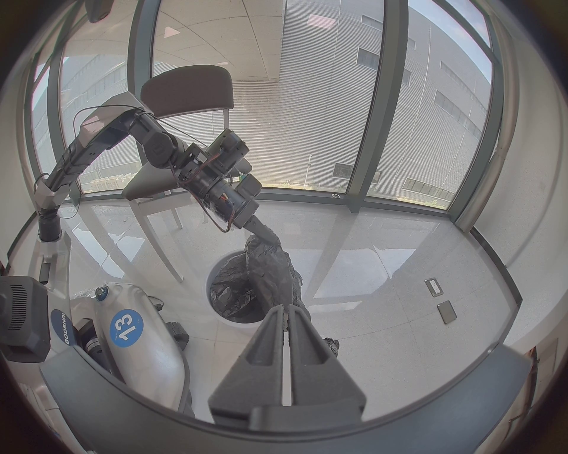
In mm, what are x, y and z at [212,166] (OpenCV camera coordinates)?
(-117, -99, 227)

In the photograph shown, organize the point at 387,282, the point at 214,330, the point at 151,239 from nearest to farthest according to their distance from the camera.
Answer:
the point at 151,239
the point at 214,330
the point at 387,282

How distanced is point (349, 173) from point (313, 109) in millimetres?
526

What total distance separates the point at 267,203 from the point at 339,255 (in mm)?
599

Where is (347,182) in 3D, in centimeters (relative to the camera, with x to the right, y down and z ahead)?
(49.5, -35.0, 111.6)

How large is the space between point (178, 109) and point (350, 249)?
107.3cm

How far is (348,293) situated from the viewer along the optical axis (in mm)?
610

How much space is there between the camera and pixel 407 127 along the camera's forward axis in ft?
2.624

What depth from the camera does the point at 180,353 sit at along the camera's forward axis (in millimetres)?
238

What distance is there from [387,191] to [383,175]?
0.182 meters

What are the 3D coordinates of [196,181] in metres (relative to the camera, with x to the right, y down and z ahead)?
(-0.144, -0.076, 0.225)

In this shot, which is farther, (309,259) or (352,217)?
(352,217)

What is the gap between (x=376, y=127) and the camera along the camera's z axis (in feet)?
2.400

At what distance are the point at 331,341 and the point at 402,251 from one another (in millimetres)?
800

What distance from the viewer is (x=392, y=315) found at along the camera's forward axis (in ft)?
1.716

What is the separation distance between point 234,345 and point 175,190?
53.2 centimetres

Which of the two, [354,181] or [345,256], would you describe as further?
[354,181]

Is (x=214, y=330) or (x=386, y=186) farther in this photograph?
(x=386, y=186)

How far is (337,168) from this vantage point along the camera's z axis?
1.042 meters

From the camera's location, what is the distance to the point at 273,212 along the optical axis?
1.001m

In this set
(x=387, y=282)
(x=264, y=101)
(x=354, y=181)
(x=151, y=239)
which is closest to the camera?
(x=151, y=239)

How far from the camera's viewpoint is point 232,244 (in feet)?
2.511

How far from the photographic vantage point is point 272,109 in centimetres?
78.7
